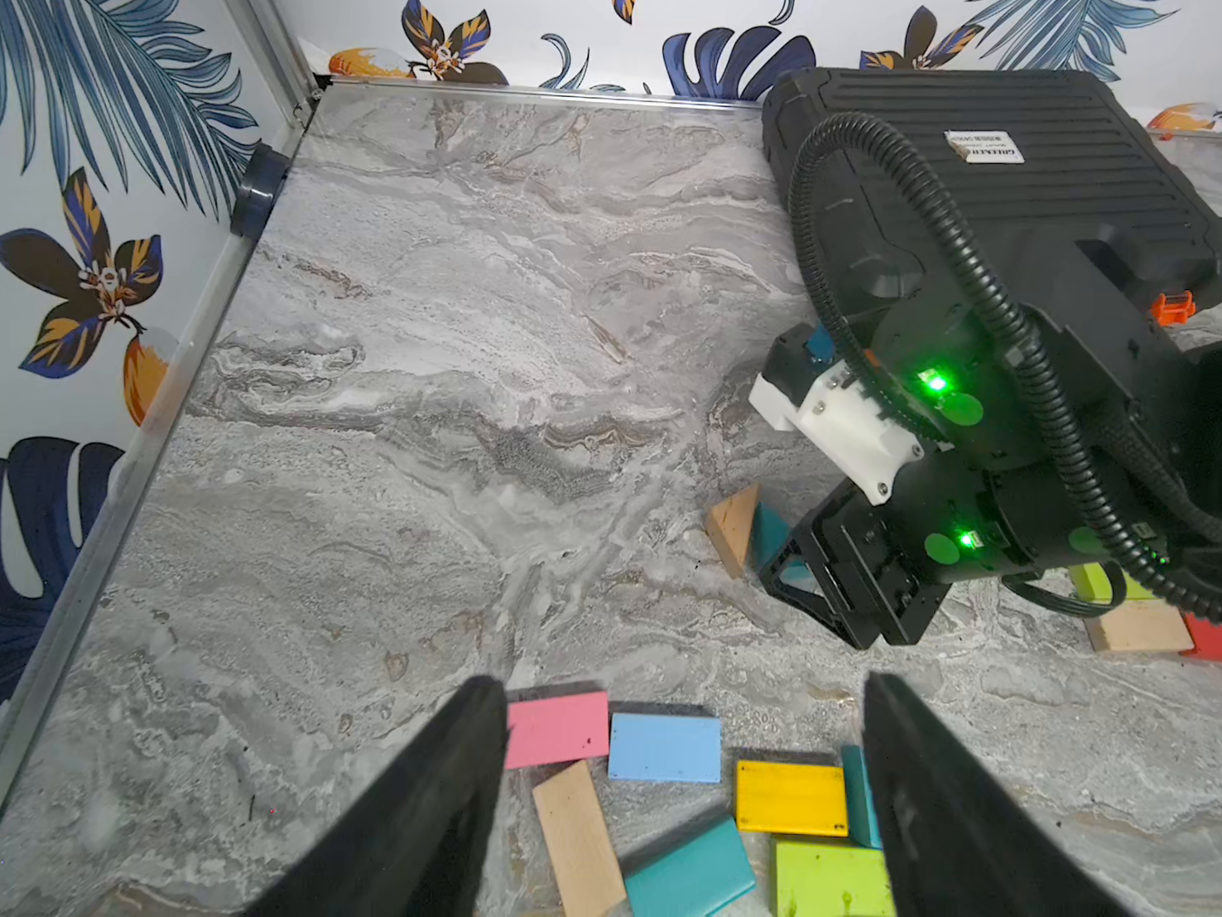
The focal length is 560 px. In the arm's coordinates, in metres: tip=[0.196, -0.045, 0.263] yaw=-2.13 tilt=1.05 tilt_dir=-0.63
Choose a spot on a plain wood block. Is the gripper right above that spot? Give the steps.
Plain wood block: pixel (584, 863)
Where the gripper would land: (632, 757)
Gap right in the picture ≈ -0.022 m
Gap up in the picture ≈ -0.042 m
Picture right, in the arm's axes = (cos(yaw), sin(yaw)) = (cos(-2.13), sin(-2.13)) = (-0.531, -0.848)
Picture up, in the arm's axes = (-sin(yaw), cos(yaw)) = (0.848, -0.531)
Move = gap right × picture right + gap up × picture up = -0.022 × (-0.531, -0.848) + (-0.042) × (0.848, -0.531) = (-0.024, 0.041) m
New position = tip + move = (0.196, -0.045) + (-0.024, 0.041) = (0.172, -0.004) m
Distance to move = √((-0.024)² + 0.041²) = 0.048 m
Lined up (within 0.02 m)? 0.048 ≥ 0.02, so no
